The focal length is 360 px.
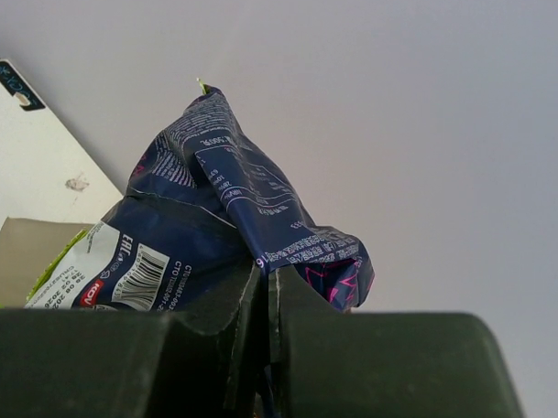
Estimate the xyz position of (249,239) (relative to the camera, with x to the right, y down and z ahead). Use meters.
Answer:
(-0.010, 0.010, 0.121)

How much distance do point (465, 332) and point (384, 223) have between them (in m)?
0.364

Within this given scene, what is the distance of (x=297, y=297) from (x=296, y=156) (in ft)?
1.085

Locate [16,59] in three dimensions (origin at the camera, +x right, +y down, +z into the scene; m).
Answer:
(-0.440, -0.251, 0.604)

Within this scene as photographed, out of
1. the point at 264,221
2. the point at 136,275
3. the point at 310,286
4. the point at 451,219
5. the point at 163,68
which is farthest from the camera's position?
the point at 163,68

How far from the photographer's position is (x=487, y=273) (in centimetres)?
34.7

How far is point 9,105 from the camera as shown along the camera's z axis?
22.38 inches

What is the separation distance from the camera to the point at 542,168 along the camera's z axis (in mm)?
295

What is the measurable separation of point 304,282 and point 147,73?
0.463 m

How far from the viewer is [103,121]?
0.561 meters

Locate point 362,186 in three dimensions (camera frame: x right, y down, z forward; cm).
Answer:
(8.9, -2.4, 38.2)

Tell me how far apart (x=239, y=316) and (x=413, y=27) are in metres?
0.314

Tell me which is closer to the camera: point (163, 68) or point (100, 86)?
point (163, 68)

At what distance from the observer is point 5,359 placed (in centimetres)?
3.1

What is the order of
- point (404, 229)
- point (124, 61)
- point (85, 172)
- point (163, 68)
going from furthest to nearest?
1. point (85, 172)
2. point (124, 61)
3. point (163, 68)
4. point (404, 229)

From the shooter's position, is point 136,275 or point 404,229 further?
point 404,229

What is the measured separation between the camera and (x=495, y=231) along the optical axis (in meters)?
0.331

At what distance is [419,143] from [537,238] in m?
0.135

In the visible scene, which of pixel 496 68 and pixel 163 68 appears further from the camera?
pixel 163 68

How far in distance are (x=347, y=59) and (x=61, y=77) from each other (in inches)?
18.54

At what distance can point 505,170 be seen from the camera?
30.9 centimetres

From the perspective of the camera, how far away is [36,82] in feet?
1.983

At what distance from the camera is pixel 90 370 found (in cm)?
3.0
